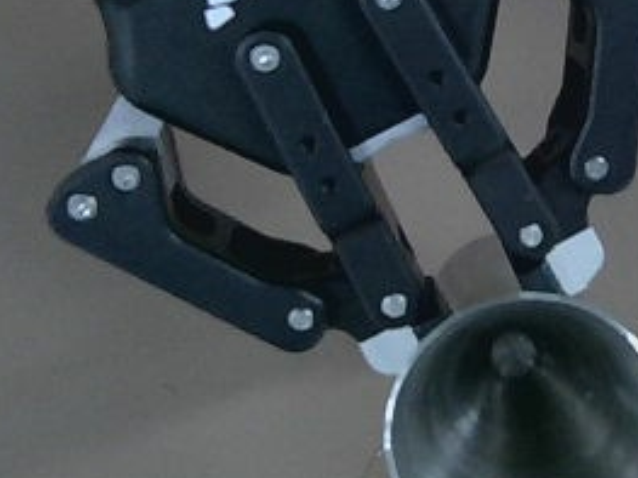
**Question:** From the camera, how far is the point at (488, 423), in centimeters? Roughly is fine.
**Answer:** Roughly 22 centimeters.

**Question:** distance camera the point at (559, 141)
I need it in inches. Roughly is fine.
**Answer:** It's about 9 inches away.

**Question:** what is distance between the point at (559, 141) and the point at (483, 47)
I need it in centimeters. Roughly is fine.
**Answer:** ~3 centimeters

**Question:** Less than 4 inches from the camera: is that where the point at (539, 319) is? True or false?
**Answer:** false

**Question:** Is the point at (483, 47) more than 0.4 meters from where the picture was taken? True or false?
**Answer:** false

